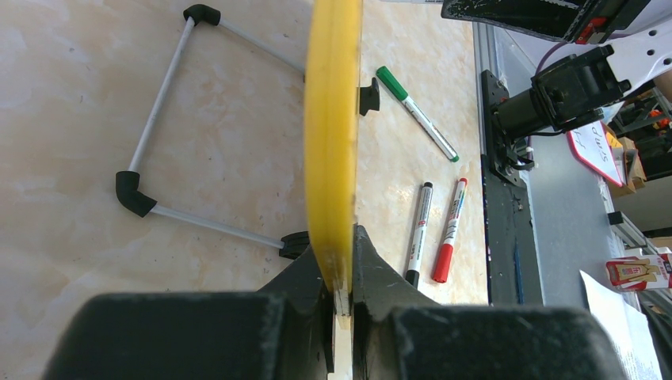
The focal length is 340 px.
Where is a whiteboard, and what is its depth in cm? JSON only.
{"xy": [589, 144], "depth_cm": 76.9}
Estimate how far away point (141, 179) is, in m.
0.187
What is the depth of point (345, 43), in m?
0.062
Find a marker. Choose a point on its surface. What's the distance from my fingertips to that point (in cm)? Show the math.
Where the fingertips would meet: at (341, 234), depth ~ 14.9 cm
Marker: at (388, 79), depth ~ 36.1 cm
Ahead = object depth - fingertip depth = 36.1 - 14.9 = 21.2 cm
Right of the fingertips ~ 5.0 cm
Down from the fingertips ~ -13.6 cm
Distance = sqrt(ahead**2 + right**2 + down**2) = sqrt(21.2**2 + 5.0**2 + (-13.6)**2) = 25.7 cm
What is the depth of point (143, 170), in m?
0.189
